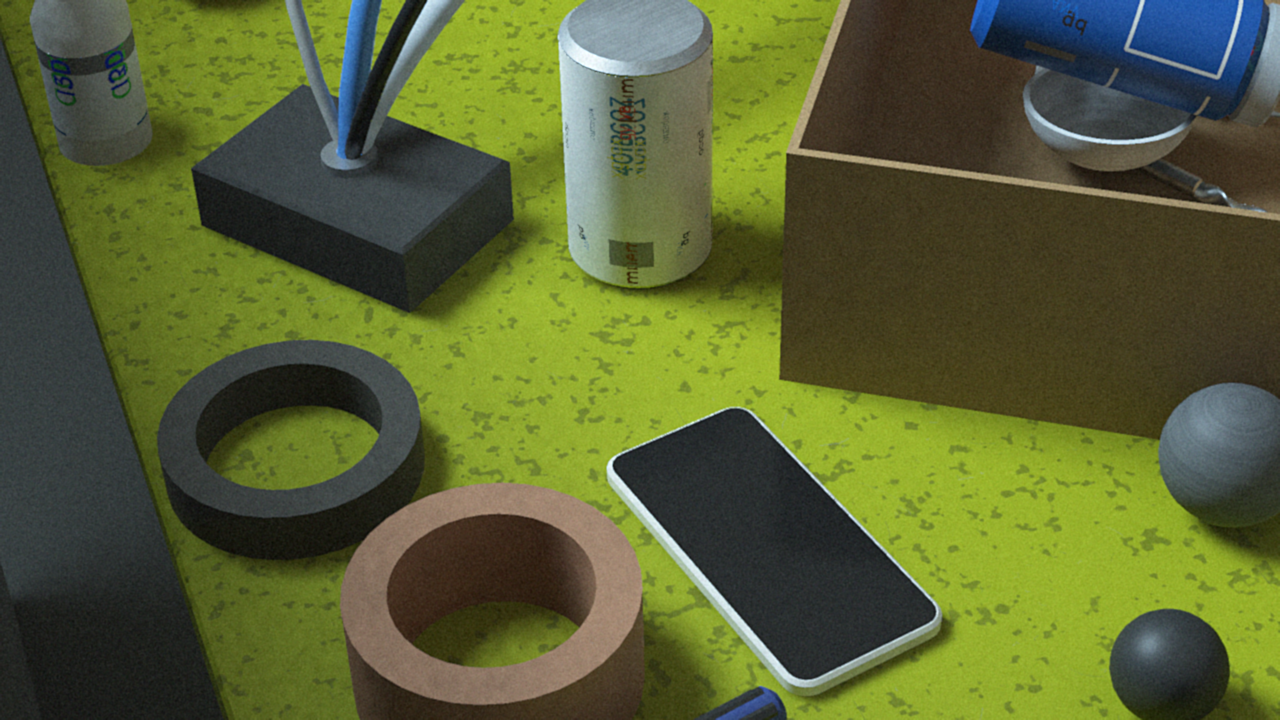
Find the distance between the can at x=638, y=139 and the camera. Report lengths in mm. 955 millimeters.
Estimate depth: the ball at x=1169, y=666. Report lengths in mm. 791 millimeters.
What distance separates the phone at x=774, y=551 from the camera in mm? 877 millimeters.
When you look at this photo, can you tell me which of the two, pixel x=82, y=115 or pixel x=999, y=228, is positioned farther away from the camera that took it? Pixel x=82, y=115.
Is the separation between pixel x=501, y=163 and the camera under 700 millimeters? No.
